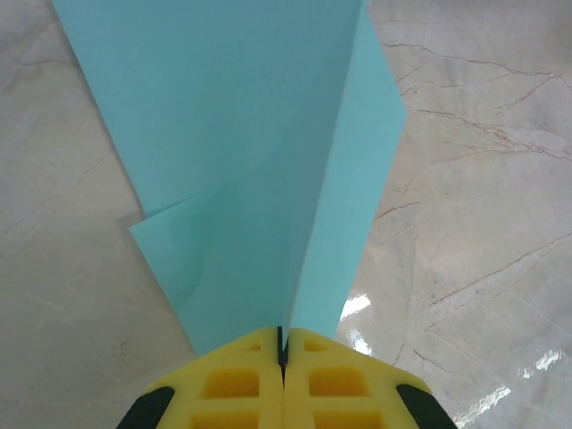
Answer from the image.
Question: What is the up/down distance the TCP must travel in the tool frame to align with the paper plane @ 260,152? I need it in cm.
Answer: Up 4.2 cm

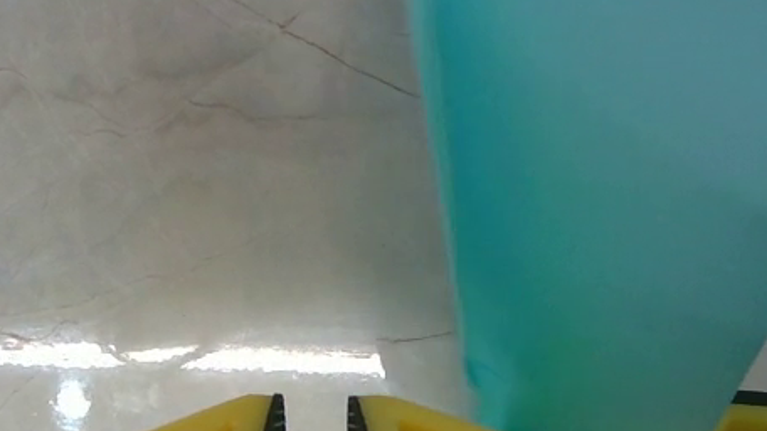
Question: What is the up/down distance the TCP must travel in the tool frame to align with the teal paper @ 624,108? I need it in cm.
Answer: Up 2.7 cm

